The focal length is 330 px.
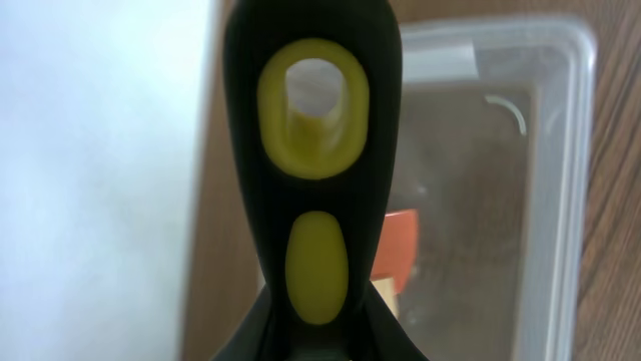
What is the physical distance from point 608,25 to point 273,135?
0.884 feet

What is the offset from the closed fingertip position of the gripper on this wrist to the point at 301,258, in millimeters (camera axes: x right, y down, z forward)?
(-3, -18, -29)

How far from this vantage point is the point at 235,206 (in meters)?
0.39

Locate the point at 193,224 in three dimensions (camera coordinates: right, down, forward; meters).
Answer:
(-0.173, 0.056, 0.435)

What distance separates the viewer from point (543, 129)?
23.5 cm

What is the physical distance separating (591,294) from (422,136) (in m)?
0.17

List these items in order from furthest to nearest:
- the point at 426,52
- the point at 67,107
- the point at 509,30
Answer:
the point at 67,107 → the point at 426,52 → the point at 509,30

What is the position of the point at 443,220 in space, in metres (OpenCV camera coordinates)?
(0.102, 0.032, 0.274)

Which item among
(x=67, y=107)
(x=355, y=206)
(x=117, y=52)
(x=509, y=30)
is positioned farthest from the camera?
(x=117, y=52)

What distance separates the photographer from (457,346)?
0.28 metres

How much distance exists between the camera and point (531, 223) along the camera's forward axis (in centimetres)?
24.3

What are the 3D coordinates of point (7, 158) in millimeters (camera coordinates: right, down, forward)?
(-261, -19, 267)

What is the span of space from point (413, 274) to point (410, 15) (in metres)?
0.23

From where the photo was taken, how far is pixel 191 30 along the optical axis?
0.38 m

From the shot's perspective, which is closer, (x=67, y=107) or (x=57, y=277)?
(x=67, y=107)

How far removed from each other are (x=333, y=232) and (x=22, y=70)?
0.33 m

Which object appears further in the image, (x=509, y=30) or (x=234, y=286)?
(x=234, y=286)

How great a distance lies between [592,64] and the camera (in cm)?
21.9

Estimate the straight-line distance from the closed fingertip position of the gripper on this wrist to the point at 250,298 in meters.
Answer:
0.33

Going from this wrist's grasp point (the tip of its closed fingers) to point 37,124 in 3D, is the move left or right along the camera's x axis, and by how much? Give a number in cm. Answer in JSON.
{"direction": "left", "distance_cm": 24.6}

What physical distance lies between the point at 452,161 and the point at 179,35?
326mm

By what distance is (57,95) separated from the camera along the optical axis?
28.6 centimetres

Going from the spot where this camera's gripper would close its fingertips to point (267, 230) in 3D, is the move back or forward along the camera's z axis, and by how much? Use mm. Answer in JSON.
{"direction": "back", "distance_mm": 31}

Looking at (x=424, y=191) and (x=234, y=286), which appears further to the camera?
(x=234, y=286)

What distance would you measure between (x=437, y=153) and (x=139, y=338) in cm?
42.6

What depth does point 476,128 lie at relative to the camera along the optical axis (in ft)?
0.84

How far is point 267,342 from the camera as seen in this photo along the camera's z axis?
6.3cm
